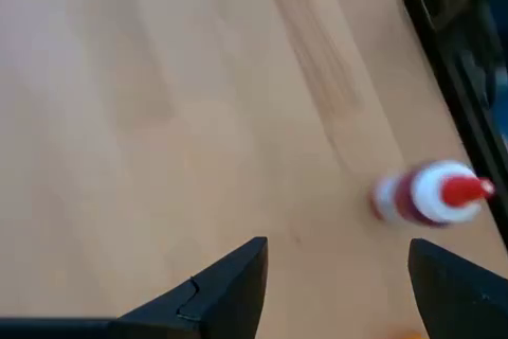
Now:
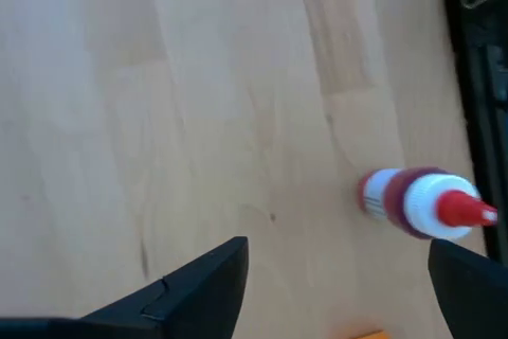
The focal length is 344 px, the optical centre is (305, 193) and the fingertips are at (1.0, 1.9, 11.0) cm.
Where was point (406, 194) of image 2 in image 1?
[413, 189]
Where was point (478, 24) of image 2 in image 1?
[448, 39]
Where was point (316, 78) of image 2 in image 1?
[314, 109]
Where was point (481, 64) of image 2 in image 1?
[459, 72]
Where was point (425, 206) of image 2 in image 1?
[432, 194]
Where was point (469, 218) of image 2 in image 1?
[472, 196]
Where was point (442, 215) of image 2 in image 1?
[448, 199]
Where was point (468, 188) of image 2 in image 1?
[466, 170]
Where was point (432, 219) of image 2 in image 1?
[440, 205]
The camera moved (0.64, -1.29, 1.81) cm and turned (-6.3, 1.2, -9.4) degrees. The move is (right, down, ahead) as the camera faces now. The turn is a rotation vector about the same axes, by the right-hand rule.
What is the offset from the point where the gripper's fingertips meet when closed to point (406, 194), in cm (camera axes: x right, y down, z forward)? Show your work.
Same point in image 1: (413, 189)
Lens distortion: small
Corrected for the turn = (413, 189) rotated by (6.3, -1.2, 9.4) degrees = (408, 168)
Parallax in y = 168 - 194 = -26 px
Pixels from centre = 168 - 193 = -25 px
Depth = (focal length · move down - pixels from centre · move ahead) / parallax = (344 · (-1.29) - (-25) · 1.81) / (-26) = (-443.76 - (-45.25)) / (-26) = -398.51 / (-26) = 15.3 cm
Right of the camera = (x - centre x) · depth / focal length = (406 - 305) · 15.3 / 344 = 4.5 cm
Down from the camera = (y - centre y) · depth / focal length = (194 - 193) · 15.3 / 344 = 0.0 cm
From the fingertips = (right, down, depth) - fingertips = (4.5, 0.0, 15.3) - (1.0, 1.9, 11.0) = (3.5, -1.9, 4.3) cm
Would the fingertips close on that exact spot? no
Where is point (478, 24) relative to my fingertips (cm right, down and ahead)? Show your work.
Same point in image 1: (448, 39)
Lens distortion: small
Corrected for the turn = (448, 39) rotated by (6.3, -1.2, 9.4) degrees = (474, 20)
Parallax in x = 474 - 478 = -4 px, too small to triangulate
Estimated depth ≈ 22.5 cm
Right of the camera ≈ 11.5 cm
Down from the camera ≈ -11.1 cm
From the fingertips = (right, down, depth) - fingertips = (11.5, -11.1, 22.5) - (1.0, 1.9, 11.0) = (10.5, -13.0, 11.5) cm
Would the fingertips close on that exact spot? no
